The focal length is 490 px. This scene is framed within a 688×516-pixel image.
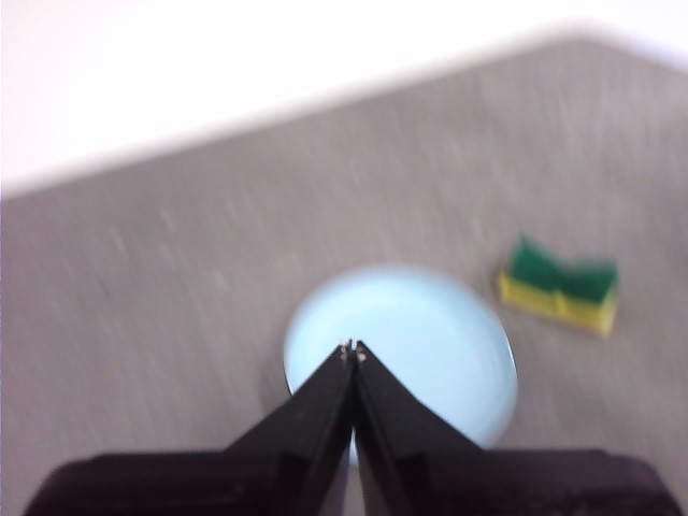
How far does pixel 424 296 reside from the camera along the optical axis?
50.7 cm

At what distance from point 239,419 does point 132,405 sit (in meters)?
0.099

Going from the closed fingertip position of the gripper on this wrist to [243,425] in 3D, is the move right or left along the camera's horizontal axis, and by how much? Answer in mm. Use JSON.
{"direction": "left", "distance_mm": 93}

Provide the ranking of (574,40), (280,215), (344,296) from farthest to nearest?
1. (574,40)
2. (280,215)
3. (344,296)

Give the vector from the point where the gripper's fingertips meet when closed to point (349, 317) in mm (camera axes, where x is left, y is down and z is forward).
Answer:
(2, 33, 364)

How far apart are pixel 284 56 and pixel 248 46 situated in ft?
0.200

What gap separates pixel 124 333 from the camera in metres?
0.506

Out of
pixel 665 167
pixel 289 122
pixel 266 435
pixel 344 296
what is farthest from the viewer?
pixel 289 122

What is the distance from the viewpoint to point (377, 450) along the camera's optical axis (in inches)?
3.40

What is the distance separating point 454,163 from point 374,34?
0.294 metres

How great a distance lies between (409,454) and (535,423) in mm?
386

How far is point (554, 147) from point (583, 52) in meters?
0.431

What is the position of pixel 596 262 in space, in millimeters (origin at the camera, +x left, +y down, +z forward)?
(-277, 5, 558)

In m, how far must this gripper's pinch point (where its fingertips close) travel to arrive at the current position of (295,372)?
0.320

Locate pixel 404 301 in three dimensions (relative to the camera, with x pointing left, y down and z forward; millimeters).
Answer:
(-55, 45, 509)

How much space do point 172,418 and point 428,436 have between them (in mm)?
400

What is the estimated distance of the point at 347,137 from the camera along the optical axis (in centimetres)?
81.3

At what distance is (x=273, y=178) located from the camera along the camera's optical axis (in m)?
0.726

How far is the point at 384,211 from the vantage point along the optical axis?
65.7 centimetres

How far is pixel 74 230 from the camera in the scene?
25.58 inches

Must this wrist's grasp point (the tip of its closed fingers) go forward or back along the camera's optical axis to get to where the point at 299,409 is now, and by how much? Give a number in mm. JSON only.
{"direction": "back", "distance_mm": 41}

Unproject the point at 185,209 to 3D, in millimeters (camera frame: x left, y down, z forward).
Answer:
(231, -69, 677)

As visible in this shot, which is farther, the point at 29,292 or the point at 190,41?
the point at 190,41

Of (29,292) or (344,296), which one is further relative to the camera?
(29,292)

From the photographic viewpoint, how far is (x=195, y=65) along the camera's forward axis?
2.407ft

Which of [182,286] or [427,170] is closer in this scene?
[182,286]

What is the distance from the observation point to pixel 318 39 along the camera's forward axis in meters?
0.807
